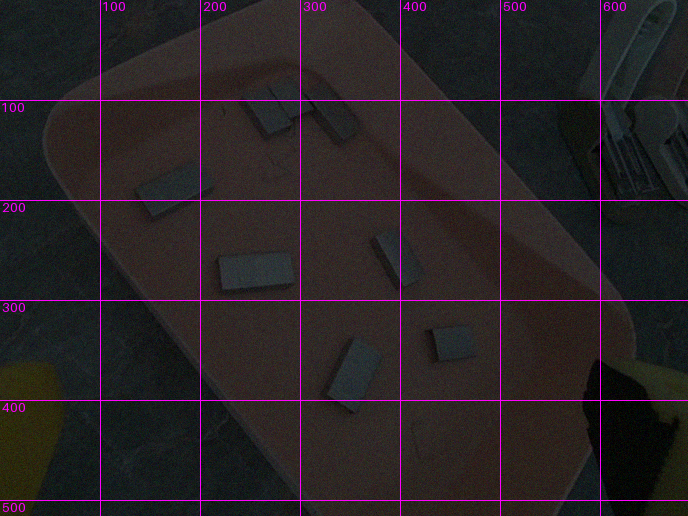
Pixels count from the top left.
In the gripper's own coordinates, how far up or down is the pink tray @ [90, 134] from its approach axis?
Roughly 1.3cm up.
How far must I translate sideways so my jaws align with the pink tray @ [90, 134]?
That's 7.4cm left.
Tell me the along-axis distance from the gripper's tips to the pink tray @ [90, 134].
About 9.1cm, forward only.
